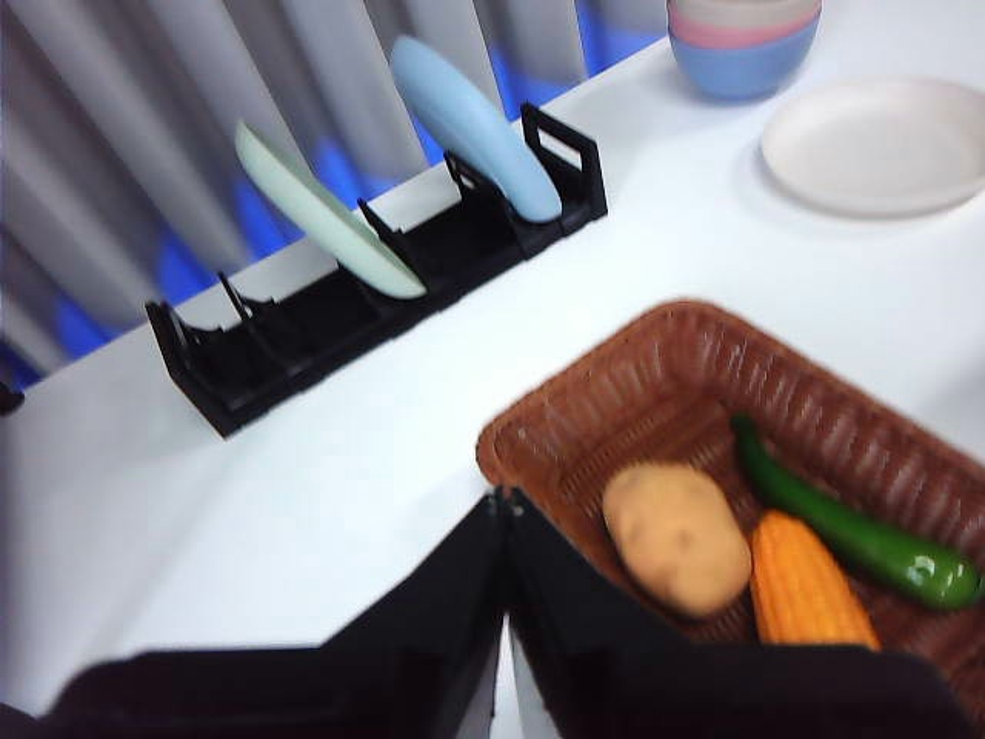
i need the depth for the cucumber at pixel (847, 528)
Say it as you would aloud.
three hundred fifty-eight millimetres

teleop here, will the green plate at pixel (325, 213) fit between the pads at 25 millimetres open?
no

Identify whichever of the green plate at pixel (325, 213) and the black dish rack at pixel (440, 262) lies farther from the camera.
the black dish rack

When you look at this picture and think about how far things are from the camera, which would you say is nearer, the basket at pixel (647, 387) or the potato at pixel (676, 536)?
the potato

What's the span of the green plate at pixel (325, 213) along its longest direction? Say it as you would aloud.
one hundred seventy-eight millimetres

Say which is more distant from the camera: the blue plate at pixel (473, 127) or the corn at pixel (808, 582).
the blue plate

